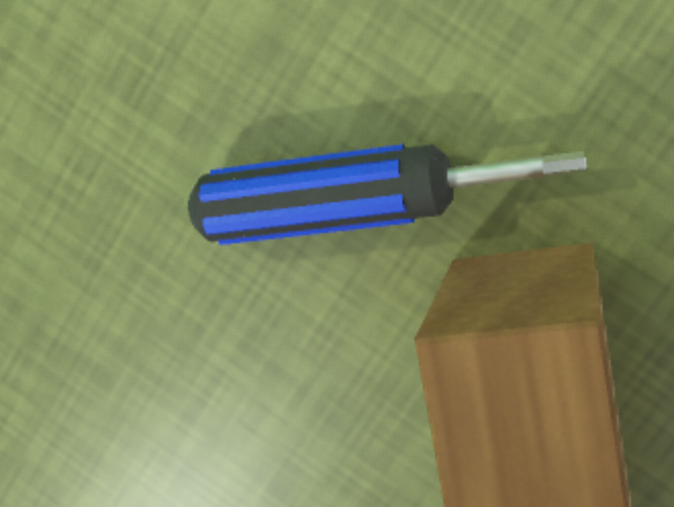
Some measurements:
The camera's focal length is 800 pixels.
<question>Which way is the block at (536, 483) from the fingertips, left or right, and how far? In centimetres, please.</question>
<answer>Right: 3.7 cm</answer>
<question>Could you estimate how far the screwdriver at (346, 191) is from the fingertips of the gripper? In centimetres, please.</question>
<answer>Approx. 7.9 cm</answer>
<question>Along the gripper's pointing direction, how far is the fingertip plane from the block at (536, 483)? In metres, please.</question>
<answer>Approx. 0.009 m</answer>
